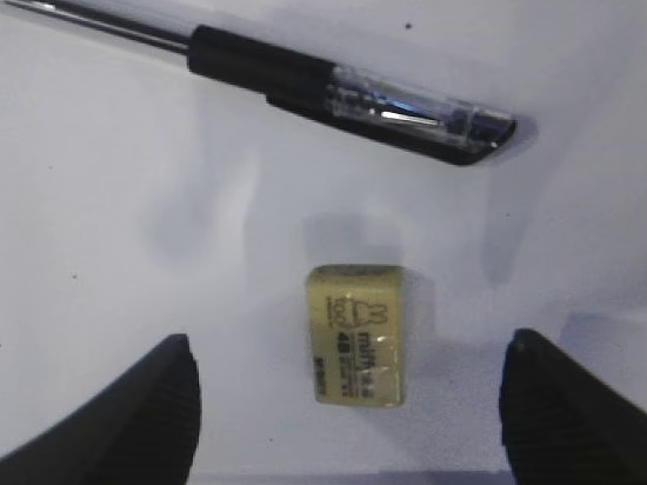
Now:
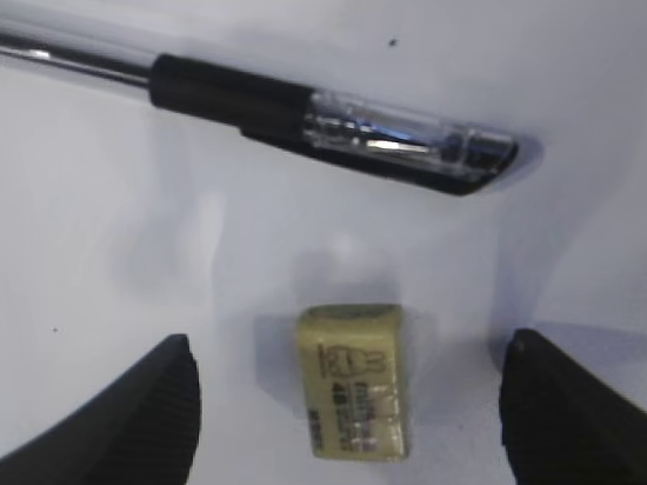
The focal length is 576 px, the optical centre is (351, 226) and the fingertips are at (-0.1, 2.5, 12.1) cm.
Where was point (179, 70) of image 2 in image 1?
[215, 40]
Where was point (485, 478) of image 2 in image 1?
[473, 431]
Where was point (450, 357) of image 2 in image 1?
[446, 317]
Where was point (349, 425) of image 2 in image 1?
[351, 372]
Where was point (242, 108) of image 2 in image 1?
[270, 77]
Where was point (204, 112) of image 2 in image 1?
[235, 79]
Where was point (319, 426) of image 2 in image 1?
[323, 373]
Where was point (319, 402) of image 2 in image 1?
[324, 350]
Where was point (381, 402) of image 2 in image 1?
[382, 351]
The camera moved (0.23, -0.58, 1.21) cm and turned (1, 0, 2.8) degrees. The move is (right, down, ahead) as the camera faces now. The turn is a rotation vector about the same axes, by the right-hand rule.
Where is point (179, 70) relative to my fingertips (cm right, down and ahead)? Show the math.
Same point in image 1: (215, 40)
Lens distortion: small
With the camera's turn undone = (215, 40) rotated by (-1, 0, -2.8) degrees = (207, 58)
Disparity in x = 207 - 179 = 28 px
Pixels from centre = 207 - 351 = -144 px
Depth = (focal length × move right - pixels from centre × move ahead) / disparity = (576 × 0.23 - (-144) × 1.21) / 28 = (132.48 - (-174.24)) / 28 = 306.72 / 28 = 11.0 cm
Right of the camera = (x - centre x) × depth / focal length = (179 - 351) × 11.0 / 576 = -3.3 cm
Down from the camera = (y - centre y) × depth / focal length = (70 - 226) × 11.0 / 576 = -3.0 cm
Offset = (right, down, depth) - fingertips = (-3.3, -3.0, 11.0) - (-0.1, 2.5, 12.1) = (-3.2, -5.5, -1.1) cm
Would the fingertips close on that exact spot? no
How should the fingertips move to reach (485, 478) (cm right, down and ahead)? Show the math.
Same point in image 1: (473, 431)
Lens distortion: small
With the camera's turn undone = (473, 431) rotated by (-1, 0, -2.8) degrees = (484, 436)
Disparity in y = 436 - 478 = -42 px
Pixels from centre = 436 - 226 = 210 px
Depth = (focal length × move down - pixels from centre × move ahead) / disparity = (576 × (-0.58) - 210 × 1.21) / (-42) = (-334.08 - 254.1) / (-42) = -588.18 / (-42) = 14.0 cm
Right of the camera = (x - centre x) × depth / focal length = (485 - 351) × 14.0 / 576 = 3.3 cm
Down from the camera = (y - centre y) × depth / focal length = (478 - 226) × 14.0 / 576 = 6.1 cm
Offset = (right, down, depth) - fingertips = (3.3, 6.1, 14.0) - (-0.1, 2.5, 12.1) = (3.4, 3.6, 1.9) cm
Would the fingertips close on that exact spot? no
